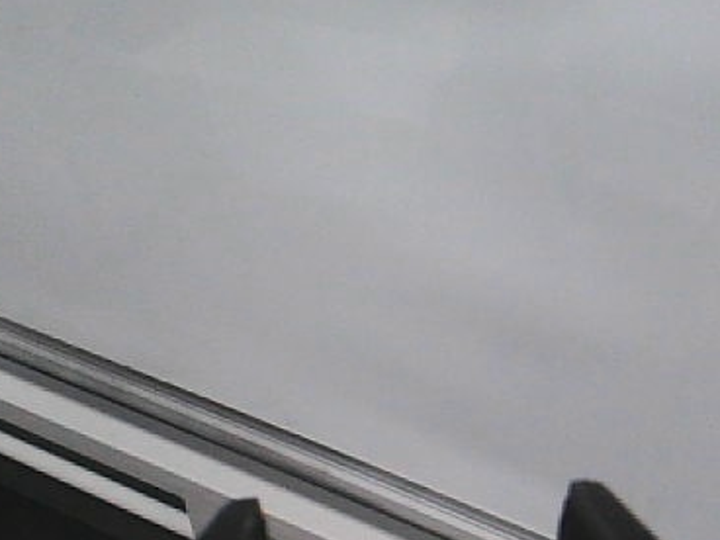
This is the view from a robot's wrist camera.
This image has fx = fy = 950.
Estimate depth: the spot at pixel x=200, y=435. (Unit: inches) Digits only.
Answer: 16
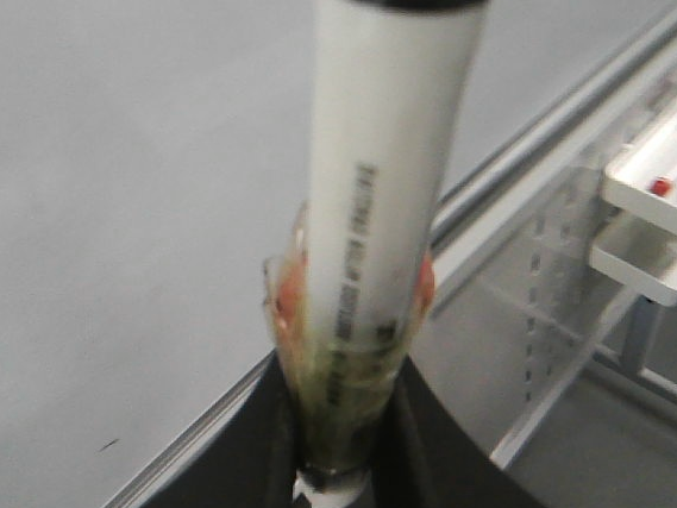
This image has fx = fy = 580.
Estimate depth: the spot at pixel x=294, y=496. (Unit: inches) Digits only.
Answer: 4
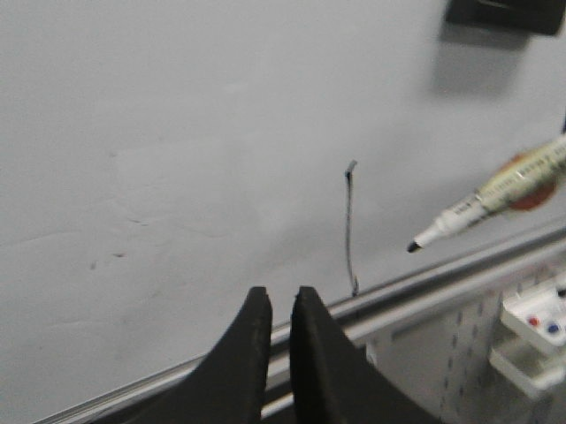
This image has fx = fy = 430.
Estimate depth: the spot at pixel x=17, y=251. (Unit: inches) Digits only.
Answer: 11
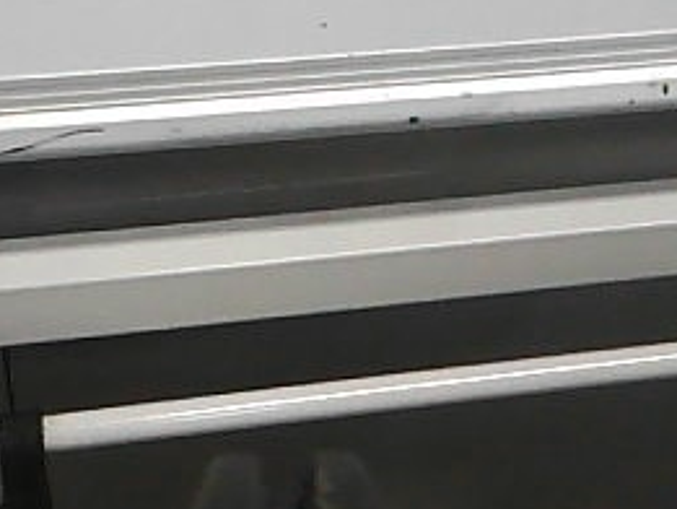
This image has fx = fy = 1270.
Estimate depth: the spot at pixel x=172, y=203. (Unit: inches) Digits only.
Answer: 12
